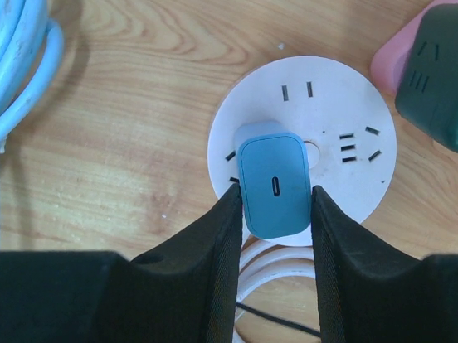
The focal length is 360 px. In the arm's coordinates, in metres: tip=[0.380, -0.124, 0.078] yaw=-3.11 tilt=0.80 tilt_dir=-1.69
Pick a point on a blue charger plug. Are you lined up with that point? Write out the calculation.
Blue charger plug: pixel (273, 161)
Spot straight below the gripper: (279, 192)
Error right in the image ~ -0.004 m
Error up in the image ~ 0.014 m
Image right, in the arm's axes = (cos(yaw), sin(yaw)) = (cos(-3.11), sin(-3.11)) = (-1.000, -0.032)
Image up, in the arm's axes = (-sin(yaw), cos(yaw)) = (0.032, -1.000)
Move = error right * image right + error up * image up = -0.004 * (-1.000, -0.032) + 0.014 * (0.032, -1.000) = (0.004, -0.014) m
Goal = tip + move = (0.380, -0.124) + (0.004, -0.014) = (0.384, -0.138) m
Length of the move = sqrt(0.004**2 + (-0.014)**2) = 0.015 m
Lined up (within 0.02 m)? 0.015 < 0.02, so yes
